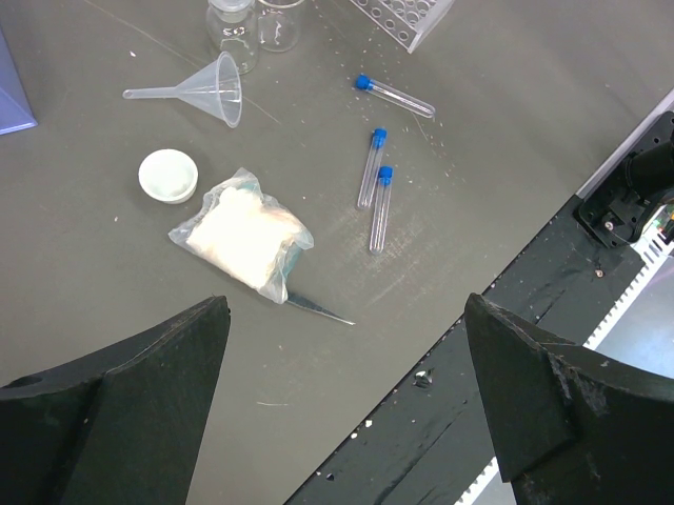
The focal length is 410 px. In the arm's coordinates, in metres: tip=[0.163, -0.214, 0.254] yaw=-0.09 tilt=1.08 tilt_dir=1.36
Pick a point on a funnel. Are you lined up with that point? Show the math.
Funnel: pixel (212, 89)
Where the gripper would land if lowered vertically: (295, 323)
Error right in the image ≈ -0.077 m
Error up in the image ≈ 0.191 m
Image right, in the arm's axes = (cos(yaw), sin(yaw)) = (cos(-0.09), sin(-0.09)) = (0.996, -0.090)
Image up, in the arm's axes = (-sin(yaw), cos(yaw)) = (0.090, 0.996)
Move = error right × image right + error up × image up = -0.077 × (0.996, -0.090) + 0.191 × (0.090, 0.996) = (-0.060, 0.197) m
New position = tip + move = (0.163, -0.214) + (-0.060, 0.197) = (0.103, -0.017) m
Distance to move = √((-0.060)² + 0.197²) = 0.206 m
Lined up (within 0.02 m)? 0.206 ≥ 0.02, so no
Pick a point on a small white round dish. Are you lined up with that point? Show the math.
Small white round dish: pixel (166, 174)
Where the gripper would land if lowered vertically: (295, 323)
Error right in the image ≈ -0.113 m
Error up in the image ≈ 0.123 m
Image right, in the arm's axes = (cos(yaw), sin(yaw)) = (cos(-0.09), sin(-0.09)) = (0.996, -0.090)
Image up, in the arm's axes = (-sin(yaw), cos(yaw)) = (0.090, 0.996)
Move = error right × image right + error up × image up = -0.113 × (0.996, -0.090) + 0.123 × (0.090, 0.996) = (-0.101, 0.133) m
New position = tip + move = (0.163, -0.214) + (-0.101, 0.133) = (0.062, -0.081) m
Distance to move = √((-0.101)² + 0.133²) = 0.167 m
Lined up (within 0.02 m)? 0.167 ≥ 0.02, so no
